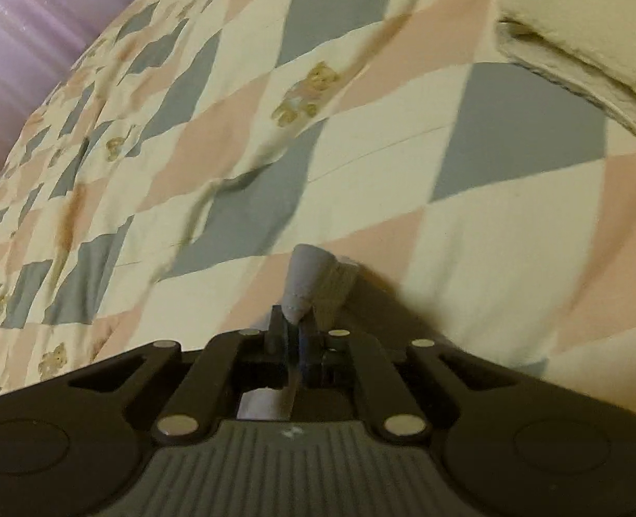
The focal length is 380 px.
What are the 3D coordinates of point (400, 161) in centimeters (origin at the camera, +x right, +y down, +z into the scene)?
(6.5, -7.4, 29.0)

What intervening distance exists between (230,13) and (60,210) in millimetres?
420

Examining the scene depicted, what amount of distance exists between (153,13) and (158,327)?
829mm

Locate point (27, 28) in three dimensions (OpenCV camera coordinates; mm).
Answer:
(-1252, -964, 1098)

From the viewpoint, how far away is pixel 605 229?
0.671 ft

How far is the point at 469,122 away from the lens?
0.880ft

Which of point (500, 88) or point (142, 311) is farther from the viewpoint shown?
point (142, 311)

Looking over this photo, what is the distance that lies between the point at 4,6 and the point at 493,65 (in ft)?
6.054

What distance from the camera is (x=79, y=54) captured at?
4.360ft

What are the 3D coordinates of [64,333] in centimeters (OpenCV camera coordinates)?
(-33.0, 10.8, 42.6)

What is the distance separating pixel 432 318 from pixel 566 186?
129 mm

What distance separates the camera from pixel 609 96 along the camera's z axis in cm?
20.7

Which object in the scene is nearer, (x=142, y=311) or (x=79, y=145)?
(x=142, y=311)

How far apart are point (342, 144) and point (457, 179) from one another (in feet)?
0.365

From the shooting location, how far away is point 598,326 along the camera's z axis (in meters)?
0.191

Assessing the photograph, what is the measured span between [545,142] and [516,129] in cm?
2.5

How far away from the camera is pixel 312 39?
0.382 m

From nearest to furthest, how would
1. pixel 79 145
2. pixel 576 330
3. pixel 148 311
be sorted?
1. pixel 576 330
2. pixel 148 311
3. pixel 79 145

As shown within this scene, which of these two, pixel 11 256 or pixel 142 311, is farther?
pixel 11 256

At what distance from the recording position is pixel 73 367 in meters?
0.404

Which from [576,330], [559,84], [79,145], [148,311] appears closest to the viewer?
[576,330]

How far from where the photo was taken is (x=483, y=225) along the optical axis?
0.241 metres

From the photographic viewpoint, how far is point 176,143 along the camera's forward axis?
45.6 centimetres
